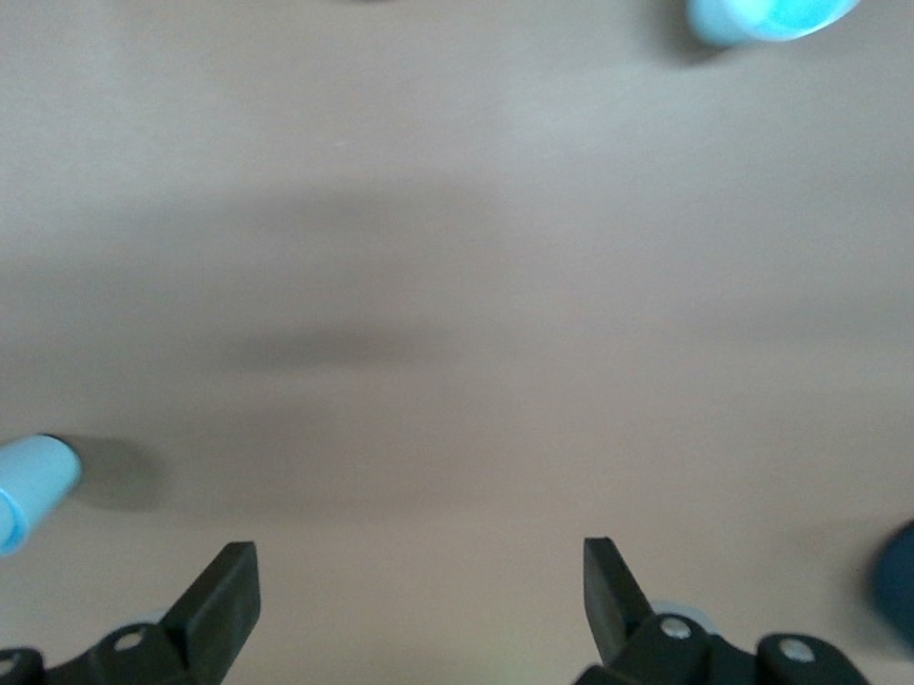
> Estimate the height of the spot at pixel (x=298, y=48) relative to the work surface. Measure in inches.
0.0
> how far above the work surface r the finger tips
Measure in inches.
11.9
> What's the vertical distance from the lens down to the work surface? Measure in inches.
17.2
